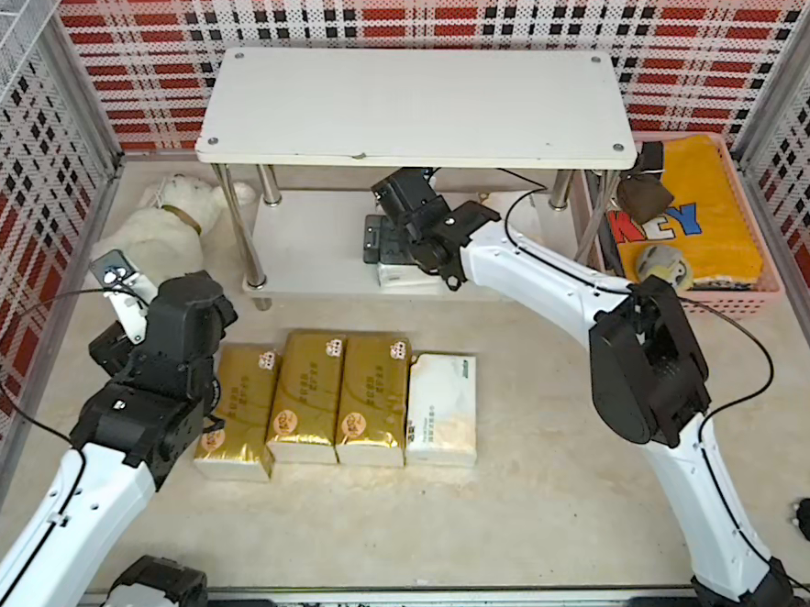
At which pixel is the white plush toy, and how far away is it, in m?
(164, 240), 0.994 m
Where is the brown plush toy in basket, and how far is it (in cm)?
(641, 194), 104.7 cm
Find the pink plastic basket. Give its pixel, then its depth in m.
(686, 214), 1.050 m
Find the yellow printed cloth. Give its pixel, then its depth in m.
(707, 218), 1.041 m
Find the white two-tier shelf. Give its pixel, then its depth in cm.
(527, 157), 75.1 cm
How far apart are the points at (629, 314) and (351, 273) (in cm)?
46.8
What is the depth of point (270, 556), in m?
0.81
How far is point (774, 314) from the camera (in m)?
1.00
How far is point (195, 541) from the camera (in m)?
0.83
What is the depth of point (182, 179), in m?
1.07
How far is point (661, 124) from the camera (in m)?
1.25
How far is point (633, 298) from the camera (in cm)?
60.1
